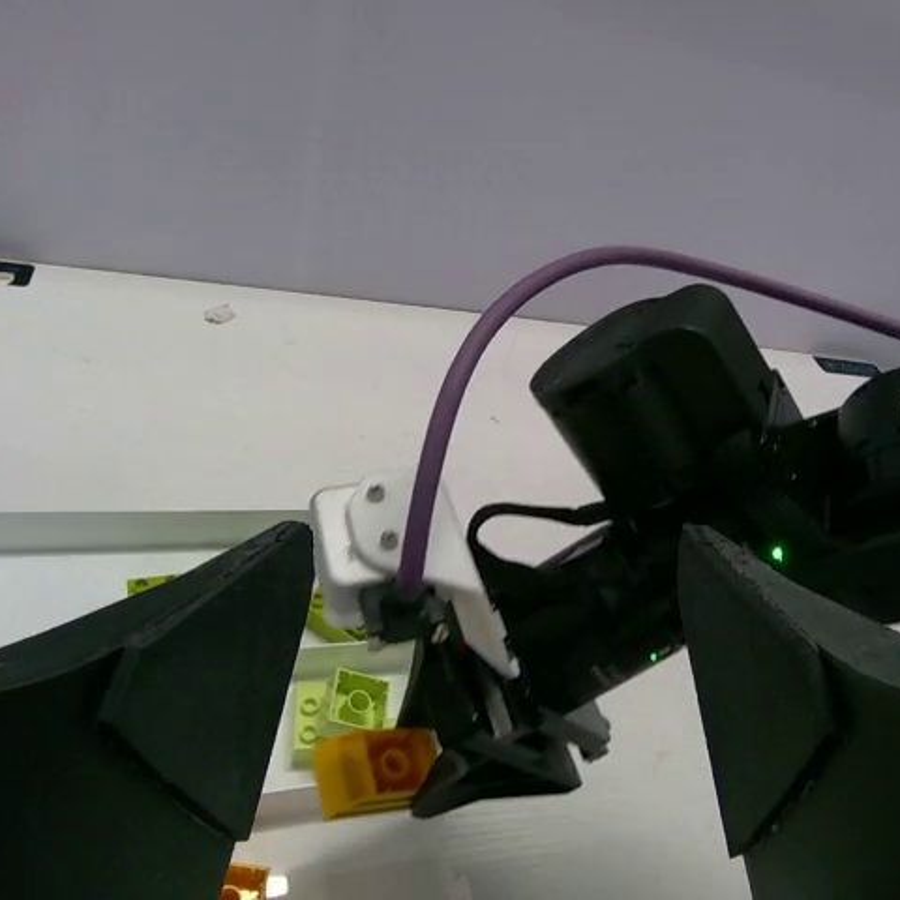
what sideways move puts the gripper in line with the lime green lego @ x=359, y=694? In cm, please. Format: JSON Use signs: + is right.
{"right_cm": -8.3}

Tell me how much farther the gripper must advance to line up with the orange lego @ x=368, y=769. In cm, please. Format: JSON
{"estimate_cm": 1.4}

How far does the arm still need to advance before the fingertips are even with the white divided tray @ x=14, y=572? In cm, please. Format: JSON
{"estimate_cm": 14.0}

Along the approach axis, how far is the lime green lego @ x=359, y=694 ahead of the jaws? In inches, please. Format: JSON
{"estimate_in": 2.9}

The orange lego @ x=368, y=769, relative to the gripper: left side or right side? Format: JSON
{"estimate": "left"}

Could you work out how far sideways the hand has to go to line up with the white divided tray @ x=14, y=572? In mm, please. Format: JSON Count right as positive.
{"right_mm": -299}

